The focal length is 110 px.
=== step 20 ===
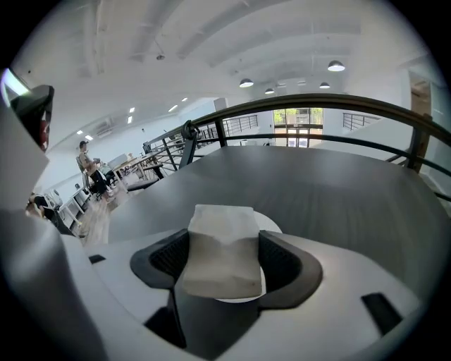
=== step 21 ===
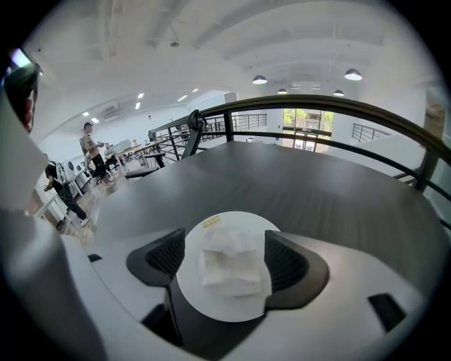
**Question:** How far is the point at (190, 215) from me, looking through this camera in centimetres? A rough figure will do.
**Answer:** Around 23 centimeters

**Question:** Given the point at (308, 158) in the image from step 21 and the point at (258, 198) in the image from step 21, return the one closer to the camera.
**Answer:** The point at (258, 198) in the image from step 21

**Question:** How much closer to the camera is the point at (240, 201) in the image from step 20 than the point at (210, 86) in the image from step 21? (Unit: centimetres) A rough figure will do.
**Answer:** 333 centimeters

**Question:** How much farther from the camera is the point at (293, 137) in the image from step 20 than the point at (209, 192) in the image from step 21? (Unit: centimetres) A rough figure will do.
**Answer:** 35 centimeters

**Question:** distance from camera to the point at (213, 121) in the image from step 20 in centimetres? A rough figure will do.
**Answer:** Around 87 centimeters

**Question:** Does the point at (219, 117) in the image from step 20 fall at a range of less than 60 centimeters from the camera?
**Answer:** No

